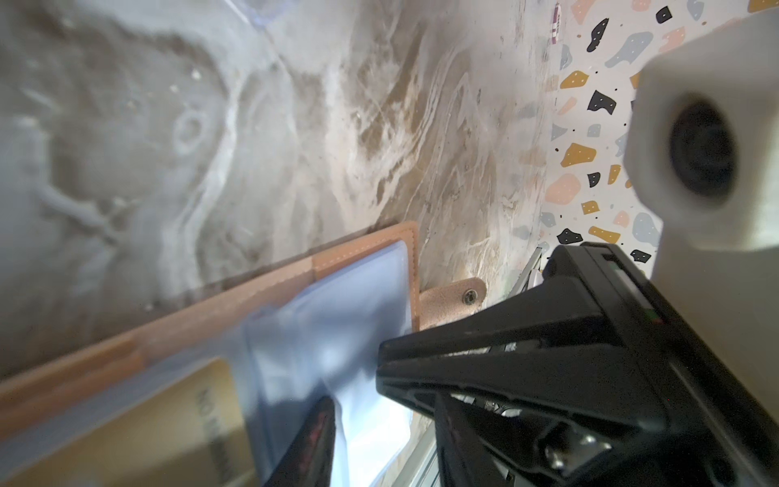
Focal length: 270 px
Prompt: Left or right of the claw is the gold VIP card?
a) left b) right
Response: a) left

